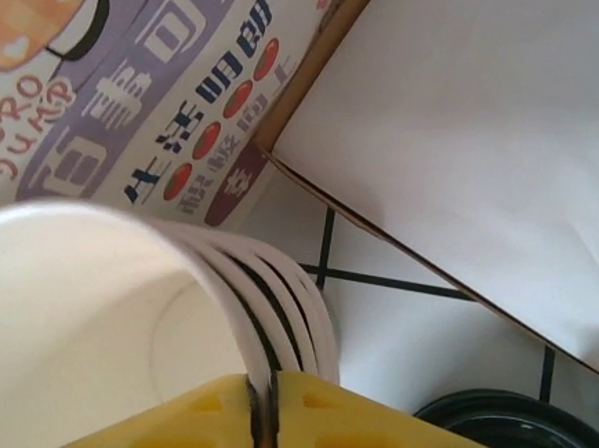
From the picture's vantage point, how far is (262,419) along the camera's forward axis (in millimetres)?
84

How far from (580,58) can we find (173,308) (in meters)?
0.174

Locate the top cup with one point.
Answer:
(20, 378)

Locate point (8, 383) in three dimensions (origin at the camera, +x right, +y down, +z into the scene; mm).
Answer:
(-70, 39, 127)

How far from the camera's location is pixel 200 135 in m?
0.173

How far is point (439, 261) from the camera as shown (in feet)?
0.707

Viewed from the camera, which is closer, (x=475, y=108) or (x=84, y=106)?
(x=84, y=106)

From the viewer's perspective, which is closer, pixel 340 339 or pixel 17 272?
pixel 17 272

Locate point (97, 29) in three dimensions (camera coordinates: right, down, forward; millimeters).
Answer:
(-41, -40, 107)

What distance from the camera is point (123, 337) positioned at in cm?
15.8

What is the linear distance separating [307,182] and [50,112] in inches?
5.11

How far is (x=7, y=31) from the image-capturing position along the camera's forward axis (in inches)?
3.56

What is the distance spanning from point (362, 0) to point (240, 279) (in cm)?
15.8

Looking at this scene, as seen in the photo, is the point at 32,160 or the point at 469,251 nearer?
the point at 32,160

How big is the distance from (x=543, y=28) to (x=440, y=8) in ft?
0.128

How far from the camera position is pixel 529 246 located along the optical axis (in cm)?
20.9

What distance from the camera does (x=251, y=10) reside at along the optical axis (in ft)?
0.499

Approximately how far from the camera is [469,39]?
8.59 inches
